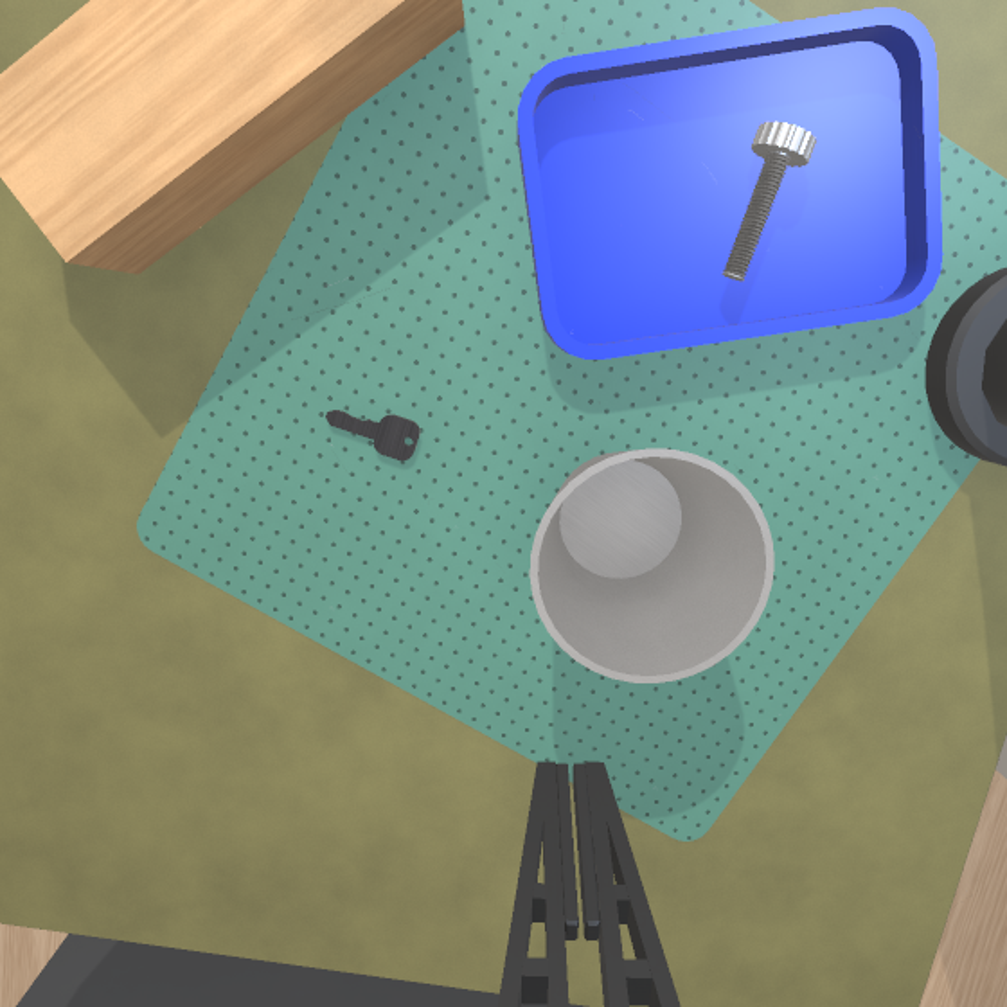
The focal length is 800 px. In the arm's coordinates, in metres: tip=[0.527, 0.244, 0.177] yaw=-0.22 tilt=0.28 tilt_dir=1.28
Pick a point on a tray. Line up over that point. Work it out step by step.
Tray: pixel (693, 177)
Spot straight below the gripper: (537, 555)
Offset right in the image ≈ 0.068 m
Offset up in the image ≈ 0.144 m
Image right, in the arm's axes = (cos(yaw), sin(yaw)) = (cos(-0.22), sin(-0.22)) = (0.976, -0.218)
Image up, in the arm's axes = (-sin(yaw), cos(yaw)) = (0.218, 0.976)
Move = offset right × image right + offset up × image up = 0.068 × (0.976, -0.218) + 0.144 × (0.218, 0.976) = (0.098, 0.126) m
New position = tip + move = (0.527, 0.244) + (0.098, 0.126) = (0.625, 0.370) m
Distance to move = √(0.098² + 0.126²) = 0.160 m
Lined up to begin with (within 0.02 m)? 0.160 ≥ 0.02, so no
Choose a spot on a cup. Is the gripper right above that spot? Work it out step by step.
Cup: pixel (651, 565)
Spot straight below the gripper: (537, 555)
Offset right in the image ≈ 0.056 m
Offset up in the image ≈ -0.026 m
Image right, in the arm's axes = (cos(yaw), sin(yaw)) = (cos(-0.22), sin(-0.22)) = (0.976, -0.218)
Image up, in the arm's axes = (-sin(yaw), cos(yaw)) = (0.218, 0.976)
Move = offset right × image right + offset up × image up = 0.056 × (0.976, -0.218) + (-0.026) × (0.218, 0.976) = (0.049, -0.038) m
New position = tip + move = (0.527, 0.244) + (0.049, -0.038) = (0.576, 0.206) m
Distance to move = √(0.049² + (-0.038)²) = 0.062 m
Lined up (within 0.02 m)? 0.062 ≥ 0.02, so no
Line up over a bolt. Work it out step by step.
Bolt: pixel (777, 157)
Spot straight below the gripper: (537, 555)
Offset right in the image ≈ 0.098 m
Offset up in the image ≈ 0.149 m
Image right, in the arm's axes = (cos(yaw), sin(yaw)) = (cos(-0.22), sin(-0.22)) = (0.976, -0.218)
Image up, in the arm's axes = (-sin(yaw), cos(yaw)) = (0.218, 0.976)
Move = offset right × image right + offset up × image up = 0.098 × (0.976, -0.218) + 0.149 × (0.218, 0.976) = (0.128, 0.124) m
New position = tip + move = (0.527, 0.244) + (0.128, 0.124) = (0.655, 0.368) m
Distance to move = √(0.128² + 0.124²) = 0.178 m
Lined up to begin with (within 0.02 m)? 0.178 ≥ 0.02, so no
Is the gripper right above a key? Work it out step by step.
Key: pixel (380, 432)
Spot straight below the gripper: (537, 555)
Offset right in the image ≈ -0.068 m
Offset up in the image ≈ 0.036 m
Image right, in the arm's axes = (cos(yaw), sin(yaw)) = (cos(-0.22), sin(-0.22)) = (0.976, -0.218)
Image up, in the arm's axes = (-sin(yaw), cos(yaw)) = (0.218, 0.976)
Move = offset right × image right + offset up × image up = -0.068 × (0.976, -0.218) + 0.036 × (0.218, 0.976) = (-0.059, 0.050) m
New position = tip + move = (0.527, 0.244) + (-0.059, 0.050) = (0.468, 0.294) m
Distance to move = √((-0.059)² + 0.050²) = 0.077 m
Lined up (within 0.02 m)? 0.077 ≥ 0.02, so no
